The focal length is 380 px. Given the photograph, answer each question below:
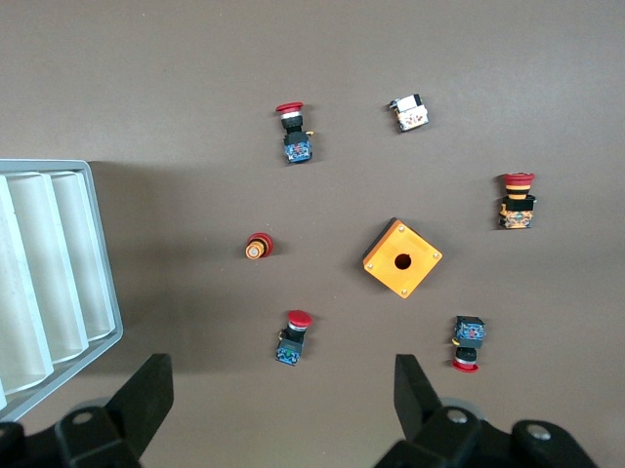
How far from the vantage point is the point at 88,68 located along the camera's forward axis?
0.53m

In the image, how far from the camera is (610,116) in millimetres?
501

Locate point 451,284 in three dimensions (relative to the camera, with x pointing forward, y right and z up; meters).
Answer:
(0.560, 0.202, -0.068)

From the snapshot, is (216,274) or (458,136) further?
(216,274)

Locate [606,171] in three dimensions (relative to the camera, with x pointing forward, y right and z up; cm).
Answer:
(51.4, 40.0, 9.2)

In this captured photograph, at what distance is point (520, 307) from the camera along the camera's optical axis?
56.0cm

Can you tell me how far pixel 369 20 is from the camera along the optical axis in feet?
1.63

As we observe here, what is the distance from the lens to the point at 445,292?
56.3 cm

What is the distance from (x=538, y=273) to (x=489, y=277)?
70 millimetres

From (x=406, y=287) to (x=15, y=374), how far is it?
19.03 inches

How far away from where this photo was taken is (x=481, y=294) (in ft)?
1.84

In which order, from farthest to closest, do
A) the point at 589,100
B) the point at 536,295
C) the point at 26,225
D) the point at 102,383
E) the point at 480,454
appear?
1. the point at 102,383
2. the point at 536,295
3. the point at 589,100
4. the point at 26,225
5. the point at 480,454

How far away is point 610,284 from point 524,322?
0.427 feet

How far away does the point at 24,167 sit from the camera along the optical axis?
44.4cm

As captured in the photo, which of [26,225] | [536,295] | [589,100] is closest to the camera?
[26,225]

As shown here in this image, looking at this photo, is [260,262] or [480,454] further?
[260,262]

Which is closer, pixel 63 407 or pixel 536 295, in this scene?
pixel 536 295

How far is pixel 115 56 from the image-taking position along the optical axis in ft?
1.73

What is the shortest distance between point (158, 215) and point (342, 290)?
29.9 cm

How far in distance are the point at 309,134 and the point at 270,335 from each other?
0.31 m

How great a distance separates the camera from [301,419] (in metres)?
0.62

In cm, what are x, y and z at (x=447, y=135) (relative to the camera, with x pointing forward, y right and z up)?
(51.9, 18.2, 14.2)

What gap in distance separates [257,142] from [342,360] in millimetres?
357
